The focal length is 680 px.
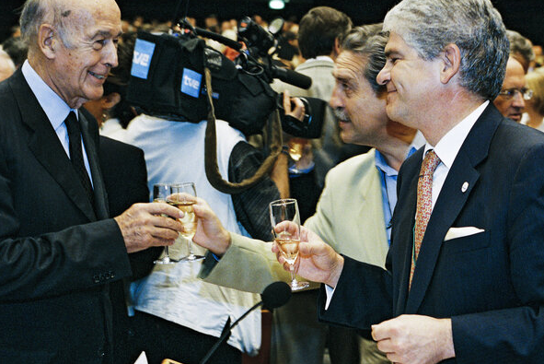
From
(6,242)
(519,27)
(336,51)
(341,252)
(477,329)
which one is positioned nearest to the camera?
(477,329)

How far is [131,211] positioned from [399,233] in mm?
692

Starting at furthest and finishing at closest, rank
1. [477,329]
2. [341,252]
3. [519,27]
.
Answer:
[519,27] → [341,252] → [477,329]

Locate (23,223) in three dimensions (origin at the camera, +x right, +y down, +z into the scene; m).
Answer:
(-0.64, 0.11, 1.72)

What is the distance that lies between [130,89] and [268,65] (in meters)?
0.57

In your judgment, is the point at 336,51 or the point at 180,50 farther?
the point at 336,51

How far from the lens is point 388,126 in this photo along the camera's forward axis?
7.80 feet

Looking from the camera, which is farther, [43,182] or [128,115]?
[128,115]

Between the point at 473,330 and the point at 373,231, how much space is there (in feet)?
2.96

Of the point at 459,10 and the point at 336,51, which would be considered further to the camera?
the point at 336,51

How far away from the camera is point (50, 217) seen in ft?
5.73

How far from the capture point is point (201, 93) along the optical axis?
2438 mm

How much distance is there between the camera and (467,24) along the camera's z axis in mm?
1570

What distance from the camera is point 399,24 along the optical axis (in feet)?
5.40

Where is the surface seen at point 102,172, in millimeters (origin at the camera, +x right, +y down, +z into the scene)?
(-537, -29, 2129)

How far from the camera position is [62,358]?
1743mm

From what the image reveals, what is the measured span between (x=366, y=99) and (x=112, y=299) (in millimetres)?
1106

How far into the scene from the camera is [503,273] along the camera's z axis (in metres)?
1.41

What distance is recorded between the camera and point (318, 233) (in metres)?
2.36

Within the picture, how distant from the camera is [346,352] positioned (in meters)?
2.76

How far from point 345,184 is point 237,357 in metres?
0.74

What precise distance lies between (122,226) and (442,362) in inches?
33.1

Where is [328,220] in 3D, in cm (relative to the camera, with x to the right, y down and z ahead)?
(19, 13, 236)
